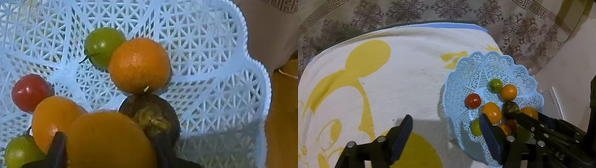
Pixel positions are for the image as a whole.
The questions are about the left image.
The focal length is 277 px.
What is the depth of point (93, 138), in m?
0.102
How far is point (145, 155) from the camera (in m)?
0.103
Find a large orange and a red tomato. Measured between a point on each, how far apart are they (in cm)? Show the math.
Large orange: at (112, 159), depth ≈ 9.8 cm
Red tomato: at (31, 91), depth ≈ 19.4 cm
Difference across the image ≈ 6.0 cm
Depth difference = 19.4 − 9.8 = 9.6 cm
Distance = √(difference across the image² + depth difference²) = √(6.0² + 9.6²) = 11.3 cm
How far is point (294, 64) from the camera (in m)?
0.822
